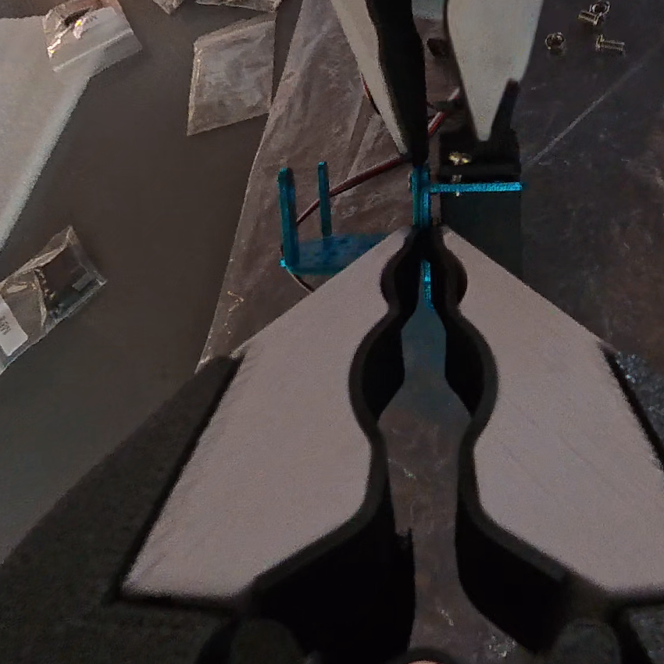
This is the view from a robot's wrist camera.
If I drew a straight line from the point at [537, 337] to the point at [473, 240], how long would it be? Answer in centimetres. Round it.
It's about 6 centimetres.
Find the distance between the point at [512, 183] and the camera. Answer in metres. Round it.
The camera is 0.14 metres from the point at [512, 183].
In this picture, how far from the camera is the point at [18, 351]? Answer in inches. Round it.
Somewhere near 10 inches.
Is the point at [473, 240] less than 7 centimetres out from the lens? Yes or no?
No
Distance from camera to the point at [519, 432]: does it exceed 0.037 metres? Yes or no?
Yes
